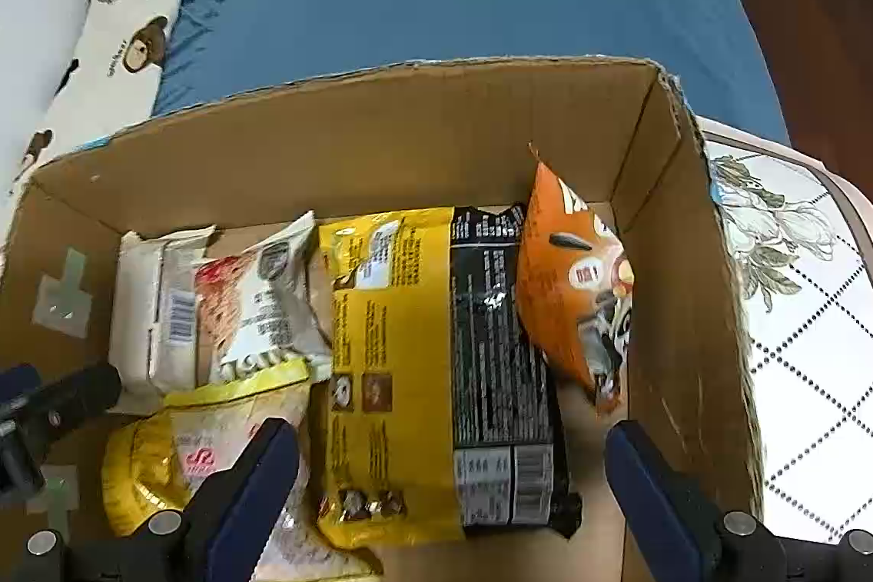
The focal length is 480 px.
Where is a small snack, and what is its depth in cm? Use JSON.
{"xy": [575, 274], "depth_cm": 17.8}
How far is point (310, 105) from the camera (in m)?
0.181
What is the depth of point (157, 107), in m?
0.815
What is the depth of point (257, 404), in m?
0.216
